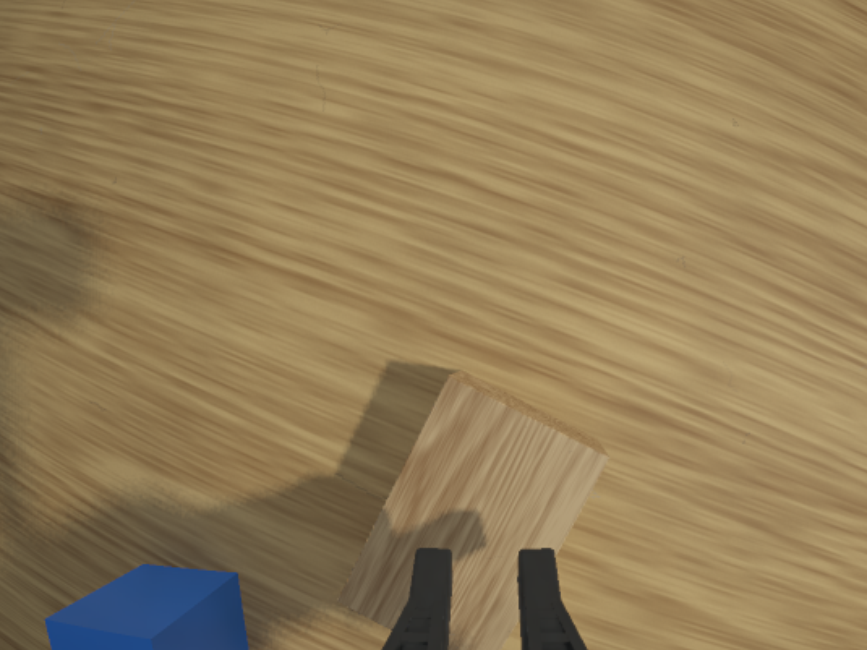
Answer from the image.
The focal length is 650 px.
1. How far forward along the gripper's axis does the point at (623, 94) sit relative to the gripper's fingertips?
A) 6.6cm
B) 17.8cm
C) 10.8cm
C) 10.8cm
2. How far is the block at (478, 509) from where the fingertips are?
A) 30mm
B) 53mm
A) 30mm
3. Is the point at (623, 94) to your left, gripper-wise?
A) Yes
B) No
B) No
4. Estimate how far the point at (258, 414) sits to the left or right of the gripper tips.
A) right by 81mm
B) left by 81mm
B) left by 81mm
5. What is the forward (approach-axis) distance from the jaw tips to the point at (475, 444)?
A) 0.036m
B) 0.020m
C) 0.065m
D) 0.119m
A) 0.036m
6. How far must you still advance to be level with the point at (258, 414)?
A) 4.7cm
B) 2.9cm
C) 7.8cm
C) 7.8cm
